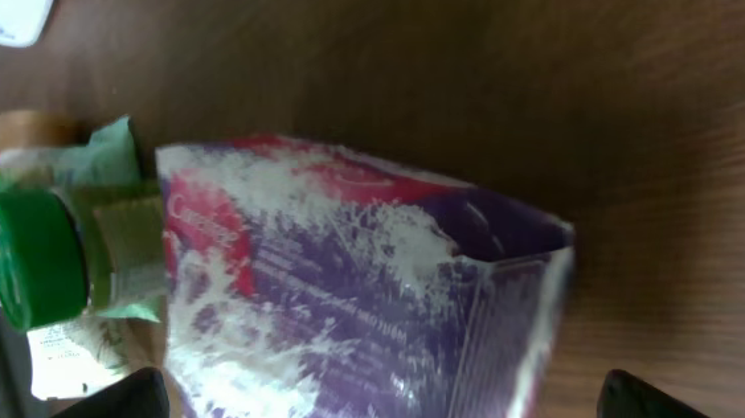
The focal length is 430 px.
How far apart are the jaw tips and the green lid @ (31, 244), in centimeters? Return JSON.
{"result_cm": 18}
